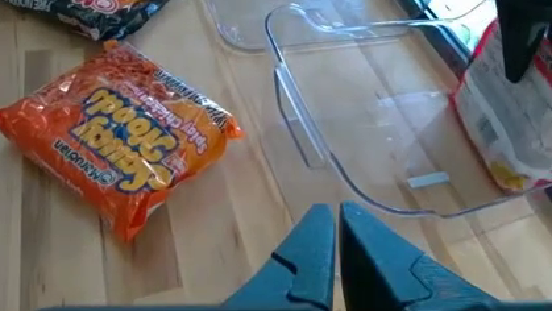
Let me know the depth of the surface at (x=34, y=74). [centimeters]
The distance between the lens and the surface at (x=34, y=74) is 34.9cm.

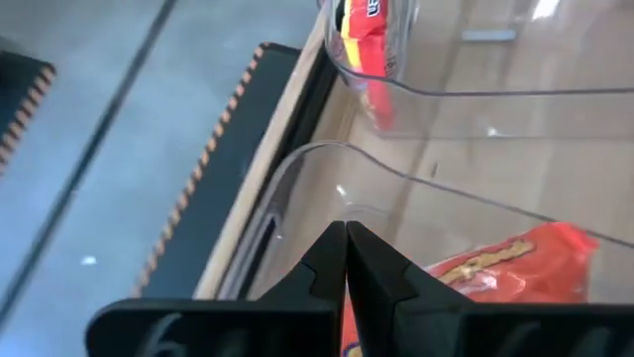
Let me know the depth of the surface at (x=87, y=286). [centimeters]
The distance between the lens and the surface at (x=87, y=286) is 126.9cm.

